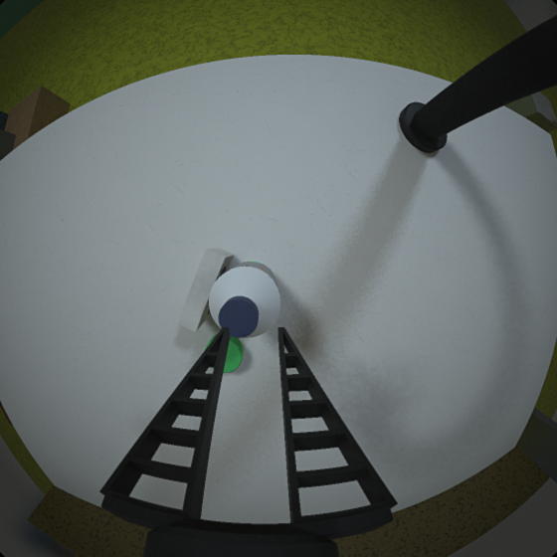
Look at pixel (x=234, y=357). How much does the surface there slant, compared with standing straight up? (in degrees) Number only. 90
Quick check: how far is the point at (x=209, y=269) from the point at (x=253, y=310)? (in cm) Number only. 10.2
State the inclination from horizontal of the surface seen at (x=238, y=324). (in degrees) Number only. 0
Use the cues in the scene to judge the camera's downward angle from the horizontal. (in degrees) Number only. 82
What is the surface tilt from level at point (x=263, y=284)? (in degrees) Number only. 56
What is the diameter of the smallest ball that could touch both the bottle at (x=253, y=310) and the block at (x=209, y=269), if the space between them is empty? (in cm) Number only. 0.4
